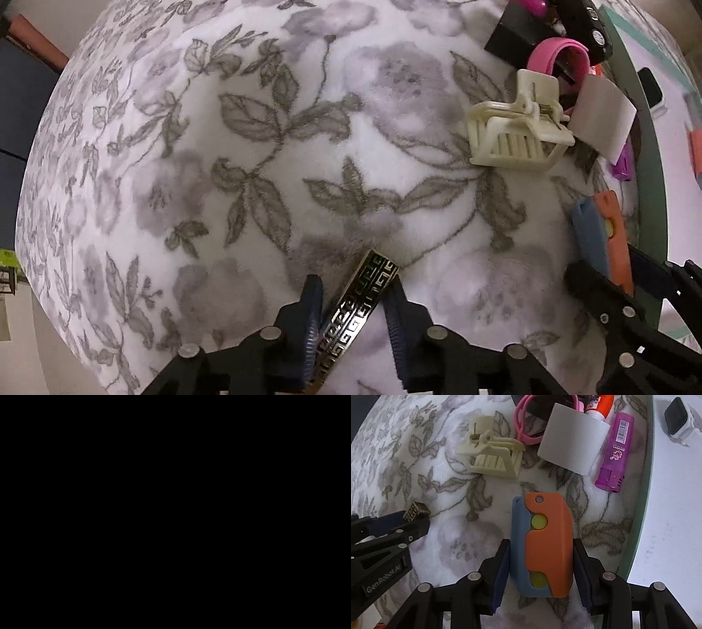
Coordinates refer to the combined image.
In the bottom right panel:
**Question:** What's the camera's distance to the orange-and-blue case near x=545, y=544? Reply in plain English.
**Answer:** Around 106 mm.

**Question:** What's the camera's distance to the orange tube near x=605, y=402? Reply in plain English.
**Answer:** Around 134 mm.

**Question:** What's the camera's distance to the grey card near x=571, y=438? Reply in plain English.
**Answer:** Around 113 mm.

